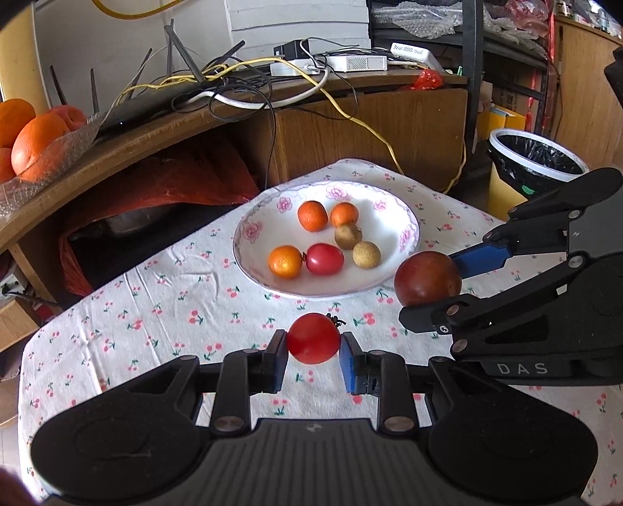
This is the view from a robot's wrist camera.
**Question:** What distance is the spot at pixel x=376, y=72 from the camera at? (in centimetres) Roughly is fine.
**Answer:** 42 centimetres

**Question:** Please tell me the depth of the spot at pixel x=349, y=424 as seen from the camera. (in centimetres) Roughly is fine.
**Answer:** 6 centimetres

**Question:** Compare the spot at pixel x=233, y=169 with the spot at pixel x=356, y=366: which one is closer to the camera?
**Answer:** the spot at pixel x=356, y=366

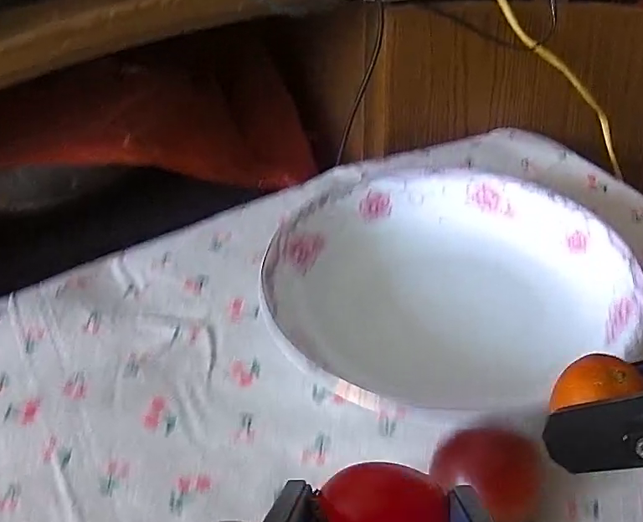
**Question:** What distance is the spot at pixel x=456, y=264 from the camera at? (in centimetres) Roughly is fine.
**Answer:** 32 centimetres

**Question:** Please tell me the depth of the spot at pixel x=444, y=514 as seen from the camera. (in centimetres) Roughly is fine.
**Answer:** 14 centimetres

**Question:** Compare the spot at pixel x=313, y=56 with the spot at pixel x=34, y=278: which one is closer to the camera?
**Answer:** the spot at pixel x=34, y=278

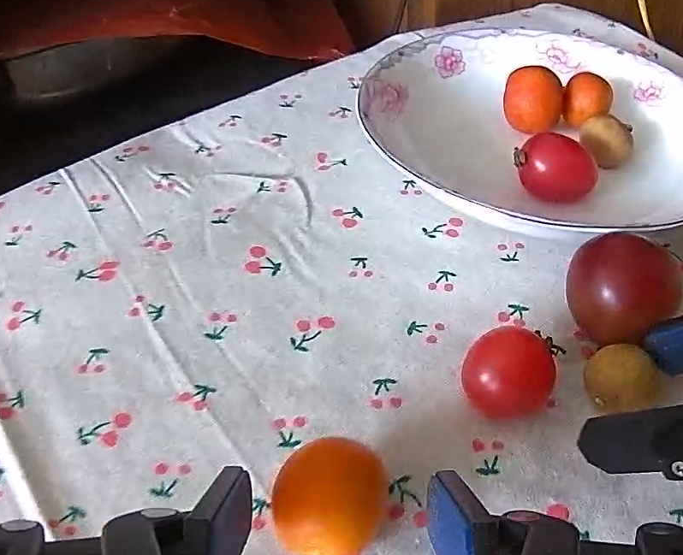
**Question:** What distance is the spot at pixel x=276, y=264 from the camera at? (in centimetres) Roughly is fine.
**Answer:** 25 centimetres

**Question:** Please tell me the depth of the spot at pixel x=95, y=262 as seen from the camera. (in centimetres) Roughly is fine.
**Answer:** 25 centimetres

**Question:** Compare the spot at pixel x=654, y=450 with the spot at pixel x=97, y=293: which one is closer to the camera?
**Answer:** the spot at pixel x=654, y=450

